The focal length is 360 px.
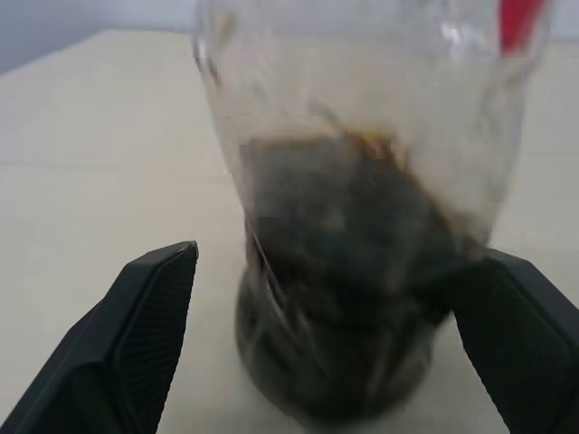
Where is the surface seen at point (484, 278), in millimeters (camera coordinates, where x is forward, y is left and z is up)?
(79, -43, -13)

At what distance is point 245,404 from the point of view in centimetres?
10.6

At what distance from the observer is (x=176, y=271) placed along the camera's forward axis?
0.084m

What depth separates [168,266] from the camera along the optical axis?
0.080 m

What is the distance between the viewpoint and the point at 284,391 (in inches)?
3.90

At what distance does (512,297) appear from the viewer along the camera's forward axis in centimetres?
7.0

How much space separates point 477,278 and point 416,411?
4.2 cm

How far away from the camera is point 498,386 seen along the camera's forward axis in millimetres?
73

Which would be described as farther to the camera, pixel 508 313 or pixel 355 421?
pixel 355 421

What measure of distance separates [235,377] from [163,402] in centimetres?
4.1

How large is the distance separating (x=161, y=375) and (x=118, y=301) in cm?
1.9

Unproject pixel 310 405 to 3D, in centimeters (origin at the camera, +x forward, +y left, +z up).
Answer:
(9.5, -0.6, -5.0)

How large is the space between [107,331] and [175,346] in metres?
0.023

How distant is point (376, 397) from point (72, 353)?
73 mm

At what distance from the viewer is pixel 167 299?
0.078 m

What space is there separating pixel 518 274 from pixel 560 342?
0.053 ft

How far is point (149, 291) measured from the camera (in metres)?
0.069

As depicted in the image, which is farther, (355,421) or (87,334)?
(355,421)

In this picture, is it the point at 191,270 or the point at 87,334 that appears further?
the point at 191,270

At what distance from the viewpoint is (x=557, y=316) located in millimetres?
62

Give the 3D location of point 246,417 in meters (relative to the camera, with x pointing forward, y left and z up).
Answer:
(0.103, 0.012, -0.058)
